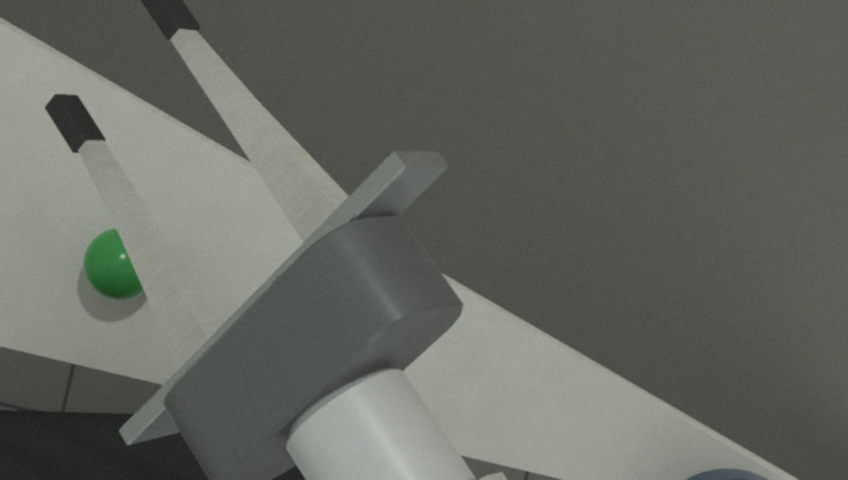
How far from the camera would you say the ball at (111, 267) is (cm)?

73.9

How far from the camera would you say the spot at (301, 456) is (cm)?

38.9

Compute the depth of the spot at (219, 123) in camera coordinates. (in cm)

148.9

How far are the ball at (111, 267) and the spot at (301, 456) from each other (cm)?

37.6

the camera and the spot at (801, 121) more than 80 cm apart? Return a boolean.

true

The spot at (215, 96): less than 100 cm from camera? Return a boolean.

true

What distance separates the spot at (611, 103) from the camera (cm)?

148.9

